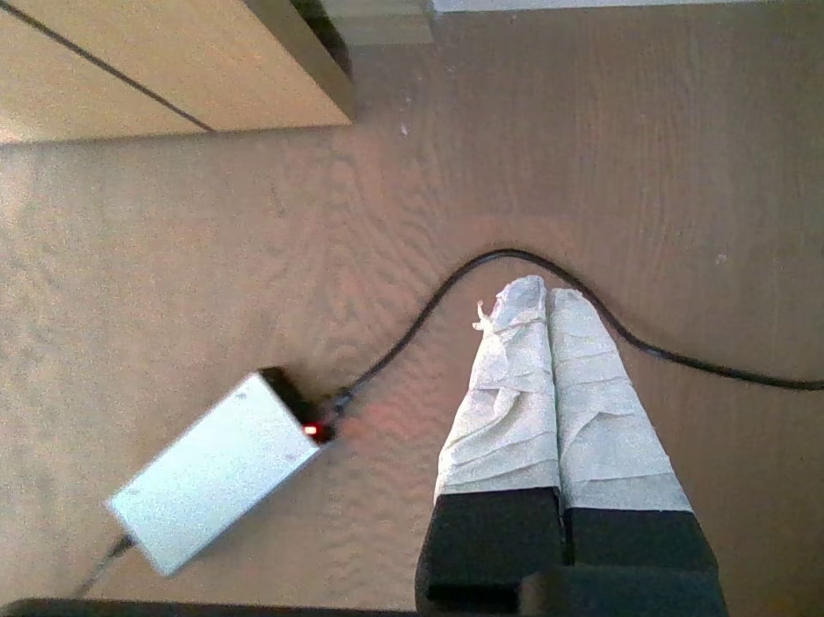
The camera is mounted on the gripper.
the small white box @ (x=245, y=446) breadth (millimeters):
99
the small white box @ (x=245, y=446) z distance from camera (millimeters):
562
